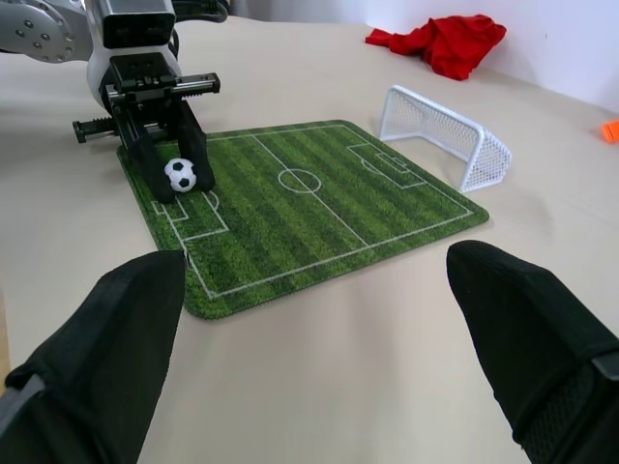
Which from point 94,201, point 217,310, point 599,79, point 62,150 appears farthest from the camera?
point 599,79

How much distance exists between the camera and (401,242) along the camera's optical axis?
248 mm

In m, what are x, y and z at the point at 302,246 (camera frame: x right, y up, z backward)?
(-0.002, -0.010, -0.231)

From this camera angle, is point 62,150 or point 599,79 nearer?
point 62,150

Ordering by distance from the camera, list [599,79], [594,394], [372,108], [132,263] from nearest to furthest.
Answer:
[594,394] → [132,263] → [372,108] → [599,79]

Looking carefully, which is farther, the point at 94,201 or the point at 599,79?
the point at 599,79

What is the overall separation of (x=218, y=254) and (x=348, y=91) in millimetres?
361

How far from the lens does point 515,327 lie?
0.239 ft

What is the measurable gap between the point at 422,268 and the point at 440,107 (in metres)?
0.154

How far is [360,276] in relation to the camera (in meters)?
0.217

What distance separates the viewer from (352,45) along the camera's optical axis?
743 millimetres

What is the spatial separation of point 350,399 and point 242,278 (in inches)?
3.26

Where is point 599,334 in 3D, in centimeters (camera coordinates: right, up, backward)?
(4.8, -1.7, -6.1)

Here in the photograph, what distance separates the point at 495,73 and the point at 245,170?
0.640 meters

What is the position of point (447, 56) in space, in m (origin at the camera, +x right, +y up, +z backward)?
(0.249, 0.304, -0.661)

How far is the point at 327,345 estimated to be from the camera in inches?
6.98

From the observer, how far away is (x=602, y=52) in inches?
23.74

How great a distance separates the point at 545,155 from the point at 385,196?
23.8cm

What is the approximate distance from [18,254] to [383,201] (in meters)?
0.231

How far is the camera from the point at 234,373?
160 mm

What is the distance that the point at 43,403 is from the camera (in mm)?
50

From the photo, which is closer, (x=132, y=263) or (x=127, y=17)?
(x=132, y=263)

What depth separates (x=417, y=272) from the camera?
0.742ft
